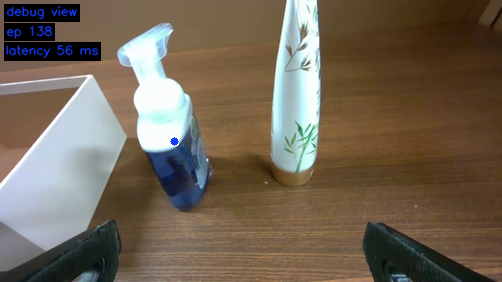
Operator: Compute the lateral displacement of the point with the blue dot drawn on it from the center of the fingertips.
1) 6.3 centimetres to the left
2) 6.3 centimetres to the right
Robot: 1
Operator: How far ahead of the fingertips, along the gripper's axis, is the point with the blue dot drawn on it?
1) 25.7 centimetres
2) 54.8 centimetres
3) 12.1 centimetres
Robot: 3
